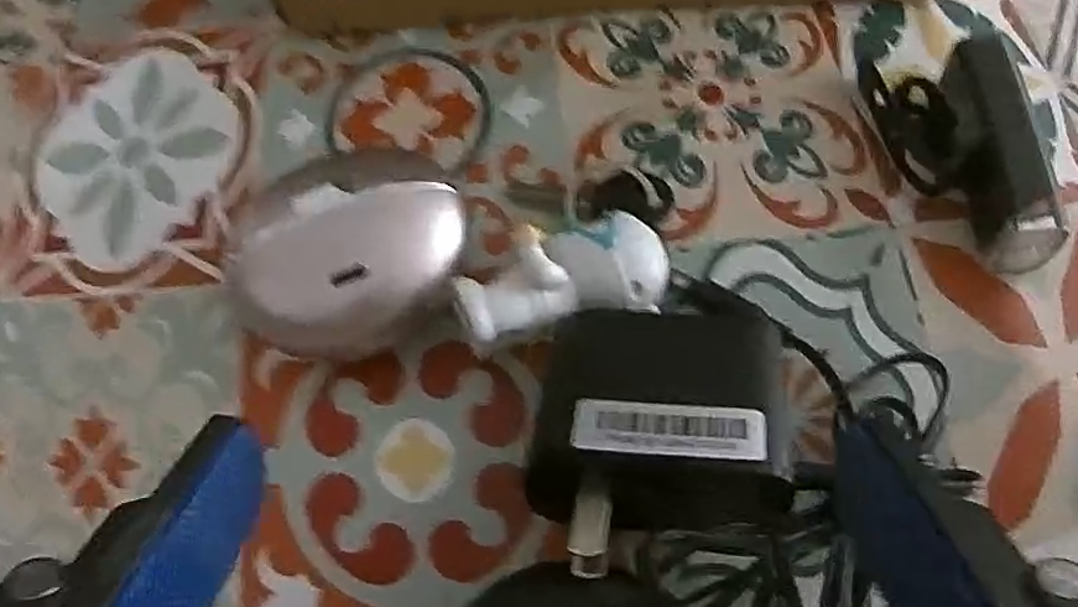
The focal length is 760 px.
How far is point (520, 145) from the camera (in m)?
0.22
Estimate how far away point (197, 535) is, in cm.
8.3
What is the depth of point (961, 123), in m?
0.20
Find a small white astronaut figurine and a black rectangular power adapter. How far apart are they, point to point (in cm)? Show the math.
Small white astronaut figurine: pixel (615, 259), depth: about 17.2 cm
Black rectangular power adapter: pixel (670, 410), depth: about 14.7 cm
Offset in the image plane: about 3.0 cm
Depth offset = 17.2 - 14.7 = 2.5 cm
Total distance = sqrt(offset in the image plane^2 + depth offset^2) = sqrt(3.0^2 + 2.5^2) = 3.9 cm
